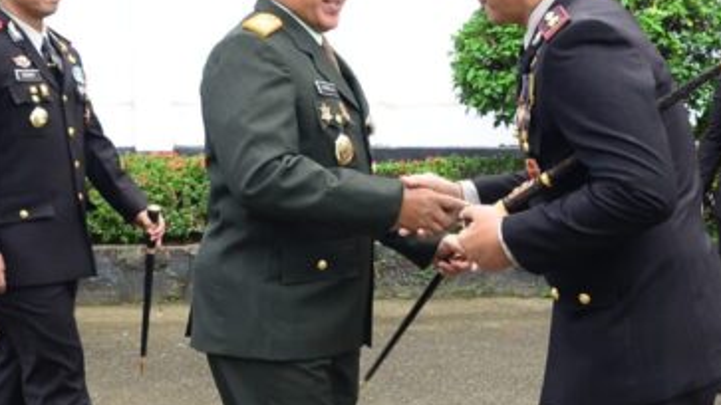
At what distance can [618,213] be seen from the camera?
102 inches

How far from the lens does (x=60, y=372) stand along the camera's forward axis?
4.47 m

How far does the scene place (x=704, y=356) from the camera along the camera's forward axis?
281cm

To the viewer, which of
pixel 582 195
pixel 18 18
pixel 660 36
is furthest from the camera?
pixel 660 36

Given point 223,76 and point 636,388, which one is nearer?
point 636,388

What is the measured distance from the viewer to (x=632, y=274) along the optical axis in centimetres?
279

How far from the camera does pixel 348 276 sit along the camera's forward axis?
3416mm

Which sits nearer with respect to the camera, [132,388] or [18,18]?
[18,18]

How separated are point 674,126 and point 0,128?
8.07 ft

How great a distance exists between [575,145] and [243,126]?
34.1 inches

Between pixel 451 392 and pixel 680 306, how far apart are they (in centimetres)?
387

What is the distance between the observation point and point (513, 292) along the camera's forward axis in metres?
8.96

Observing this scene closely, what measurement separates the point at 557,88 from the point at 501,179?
0.99 m

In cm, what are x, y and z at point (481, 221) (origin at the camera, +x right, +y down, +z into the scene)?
(25, 4, 285)

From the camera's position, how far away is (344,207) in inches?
122

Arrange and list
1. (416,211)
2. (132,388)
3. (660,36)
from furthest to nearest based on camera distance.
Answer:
1. (660,36)
2. (132,388)
3. (416,211)

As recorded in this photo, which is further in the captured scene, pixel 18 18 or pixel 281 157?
pixel 18 18

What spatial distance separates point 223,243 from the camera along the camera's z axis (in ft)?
11.2

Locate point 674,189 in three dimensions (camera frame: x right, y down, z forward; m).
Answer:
(0.61, -0.03, 2.63)

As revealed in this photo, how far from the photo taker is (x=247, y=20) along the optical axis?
3.35m

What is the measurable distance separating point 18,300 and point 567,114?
237cm

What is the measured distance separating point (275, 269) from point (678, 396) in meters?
1.05

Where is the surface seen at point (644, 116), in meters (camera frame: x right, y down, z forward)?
(0.55, -0.17, 2.61)
